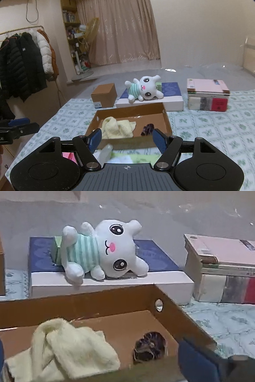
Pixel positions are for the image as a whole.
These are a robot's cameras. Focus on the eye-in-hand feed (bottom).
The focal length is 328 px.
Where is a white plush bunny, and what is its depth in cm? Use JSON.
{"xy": [104, 257], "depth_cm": 65.8}
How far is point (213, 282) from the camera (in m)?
0.732
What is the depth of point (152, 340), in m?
0.533
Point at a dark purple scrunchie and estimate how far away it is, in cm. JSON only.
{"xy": [151, 345], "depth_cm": 52.0}
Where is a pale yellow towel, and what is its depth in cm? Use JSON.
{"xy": [65, 352], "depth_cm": 45.8}
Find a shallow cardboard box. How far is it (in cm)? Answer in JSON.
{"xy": [82, 308], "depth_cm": 62.3}
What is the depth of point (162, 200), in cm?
159.5
